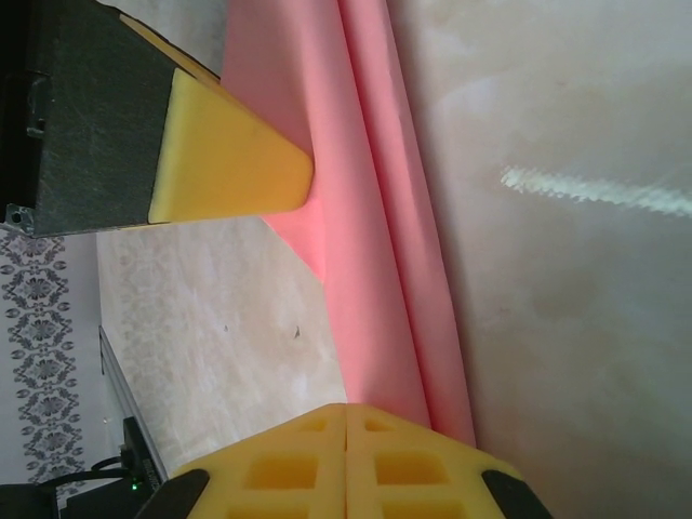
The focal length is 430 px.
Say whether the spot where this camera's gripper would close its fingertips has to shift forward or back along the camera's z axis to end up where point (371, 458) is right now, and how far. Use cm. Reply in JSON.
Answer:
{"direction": "back", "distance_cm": 2.6}

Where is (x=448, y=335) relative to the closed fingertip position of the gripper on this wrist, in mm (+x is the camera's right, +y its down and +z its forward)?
(21, -20, -2)

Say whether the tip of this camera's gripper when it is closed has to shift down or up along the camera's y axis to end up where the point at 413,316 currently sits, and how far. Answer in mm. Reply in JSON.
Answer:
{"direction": "up", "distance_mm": 24}

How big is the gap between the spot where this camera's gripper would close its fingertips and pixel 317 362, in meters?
0.051

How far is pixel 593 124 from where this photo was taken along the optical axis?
0.069 m

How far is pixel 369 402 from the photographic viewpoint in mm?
89

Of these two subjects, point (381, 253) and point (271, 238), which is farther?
point (271, 238)

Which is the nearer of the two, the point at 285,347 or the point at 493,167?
the point at 493,167

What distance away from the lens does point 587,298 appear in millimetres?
72

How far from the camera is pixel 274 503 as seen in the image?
57mm

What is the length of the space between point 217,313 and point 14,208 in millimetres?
117

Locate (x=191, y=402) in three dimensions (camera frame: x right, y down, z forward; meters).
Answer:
(-0.097, 0.087, 0.265)

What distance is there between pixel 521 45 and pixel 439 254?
0.043m

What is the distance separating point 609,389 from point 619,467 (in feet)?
0.043

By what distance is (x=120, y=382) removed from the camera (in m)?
0.479

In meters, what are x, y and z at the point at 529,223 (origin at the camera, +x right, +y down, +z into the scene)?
(0.034, -0.008, 0.079)

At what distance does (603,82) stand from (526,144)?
15 mm

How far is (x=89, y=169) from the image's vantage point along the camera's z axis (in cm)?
9.0

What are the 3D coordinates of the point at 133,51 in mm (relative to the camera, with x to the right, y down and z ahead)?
(-43, -43, 85)

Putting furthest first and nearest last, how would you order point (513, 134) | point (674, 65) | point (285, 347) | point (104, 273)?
point (104, 273)
point (285, 347)
point (513, 134)
point (674, 65)

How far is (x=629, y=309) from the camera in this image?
6.7 centimetres

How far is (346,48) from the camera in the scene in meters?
0.103

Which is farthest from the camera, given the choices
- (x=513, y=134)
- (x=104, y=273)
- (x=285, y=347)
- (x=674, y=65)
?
(x=104, y=273)

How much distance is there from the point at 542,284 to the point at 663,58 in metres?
0.039

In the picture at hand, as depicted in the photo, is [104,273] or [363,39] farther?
[104,273]

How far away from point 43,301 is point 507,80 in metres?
0.628

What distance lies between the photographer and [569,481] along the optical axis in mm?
77
